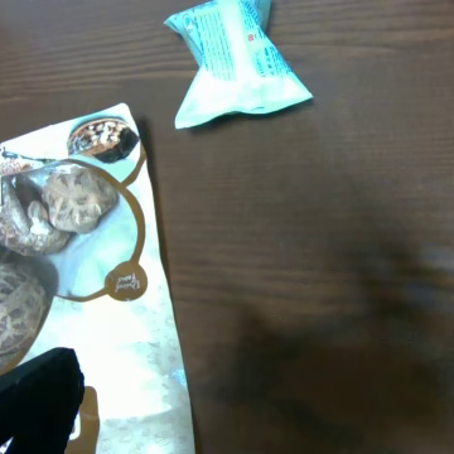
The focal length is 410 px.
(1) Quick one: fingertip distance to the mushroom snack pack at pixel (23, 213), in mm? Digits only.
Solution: 193
